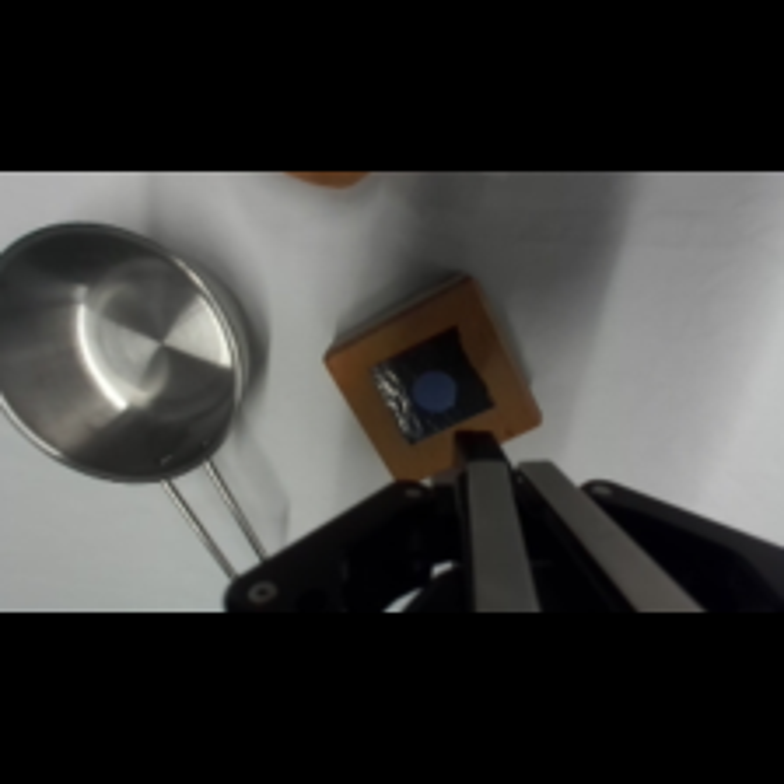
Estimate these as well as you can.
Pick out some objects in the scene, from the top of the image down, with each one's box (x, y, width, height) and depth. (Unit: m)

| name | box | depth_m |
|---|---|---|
| stainless steel pot | [0, 224, 266, 354] | 0.264 |
| wooden square block | [326, 276, 216, 204] | 0.213 |

